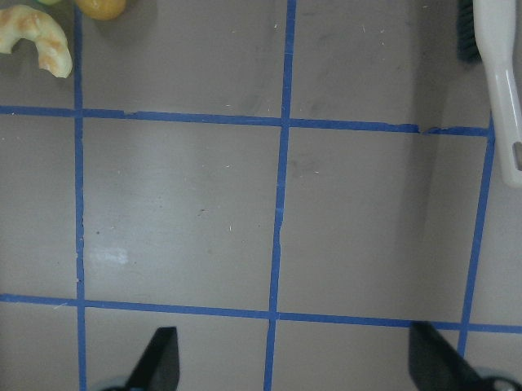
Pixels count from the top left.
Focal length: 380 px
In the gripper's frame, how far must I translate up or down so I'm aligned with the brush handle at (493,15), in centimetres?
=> 21.2 cm up
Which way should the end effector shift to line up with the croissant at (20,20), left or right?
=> left
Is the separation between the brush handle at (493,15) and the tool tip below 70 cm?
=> yes
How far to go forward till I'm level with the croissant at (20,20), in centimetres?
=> 27.1 cm
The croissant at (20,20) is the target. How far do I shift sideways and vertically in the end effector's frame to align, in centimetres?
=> 27.8 cm left, 22.3 cm up
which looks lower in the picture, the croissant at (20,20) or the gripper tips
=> the gripper tips
